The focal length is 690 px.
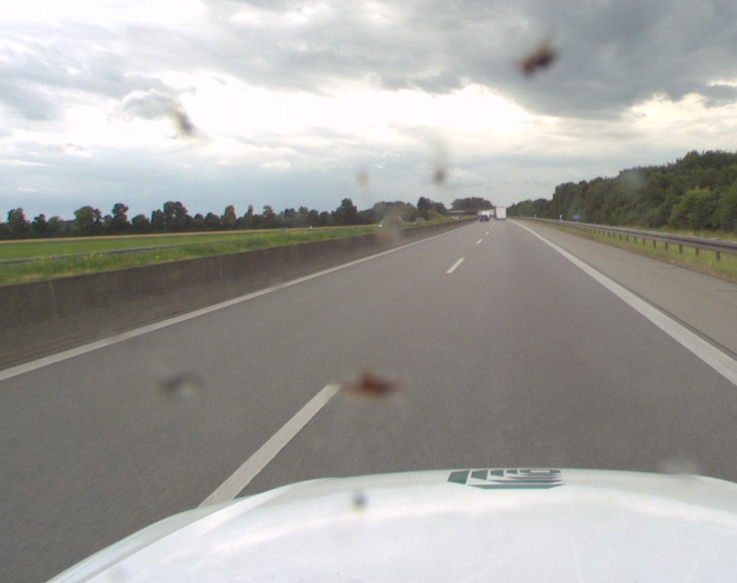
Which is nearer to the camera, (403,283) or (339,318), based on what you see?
(339,318)

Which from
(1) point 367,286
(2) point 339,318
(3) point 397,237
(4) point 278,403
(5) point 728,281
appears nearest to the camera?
(4) point 278,403

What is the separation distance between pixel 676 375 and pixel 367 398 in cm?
285

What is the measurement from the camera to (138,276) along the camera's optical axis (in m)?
11.8

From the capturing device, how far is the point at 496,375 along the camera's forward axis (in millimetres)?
6603

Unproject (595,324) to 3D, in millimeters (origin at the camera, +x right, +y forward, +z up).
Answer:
(3122, 9114, -457)

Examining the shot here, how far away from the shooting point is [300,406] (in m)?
6.03

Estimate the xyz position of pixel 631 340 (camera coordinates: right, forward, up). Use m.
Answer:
(3.14, 7.90, -0.59)

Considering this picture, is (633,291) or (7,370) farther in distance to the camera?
(633,291)

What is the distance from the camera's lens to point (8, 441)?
566 cm

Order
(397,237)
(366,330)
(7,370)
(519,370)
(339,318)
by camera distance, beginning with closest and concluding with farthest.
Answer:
(519,370) → (7,370) → (366,330) → (339,318) → (397,237)

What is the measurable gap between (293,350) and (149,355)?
5.38 ft

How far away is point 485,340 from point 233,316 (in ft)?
15.8

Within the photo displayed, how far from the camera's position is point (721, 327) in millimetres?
8323

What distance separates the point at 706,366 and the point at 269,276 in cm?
1195

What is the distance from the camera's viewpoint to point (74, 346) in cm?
969

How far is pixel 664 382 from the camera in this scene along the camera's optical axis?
232 inches

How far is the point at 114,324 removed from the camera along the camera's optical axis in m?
10.6

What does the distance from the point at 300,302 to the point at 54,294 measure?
445cm

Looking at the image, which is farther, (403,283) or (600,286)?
(403,283)

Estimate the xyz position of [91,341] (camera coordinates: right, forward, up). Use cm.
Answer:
(-348, 994, -59)

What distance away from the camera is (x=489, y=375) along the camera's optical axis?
6619mm

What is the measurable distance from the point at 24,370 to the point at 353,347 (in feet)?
11.3
